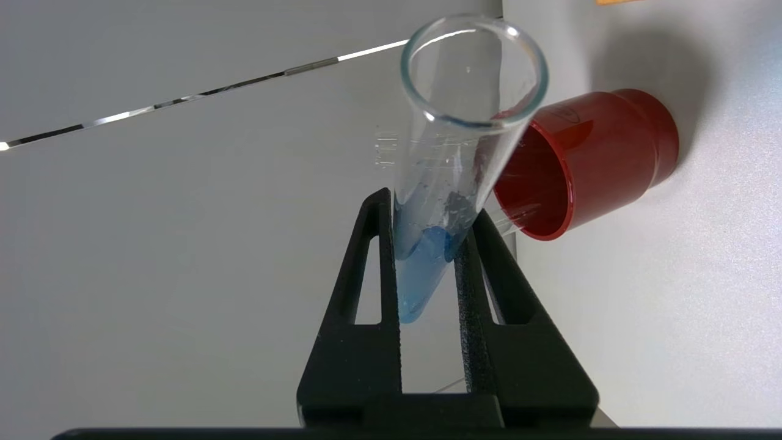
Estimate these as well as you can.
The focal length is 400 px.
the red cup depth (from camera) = 0.22 meters
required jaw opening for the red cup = 0.07 meters
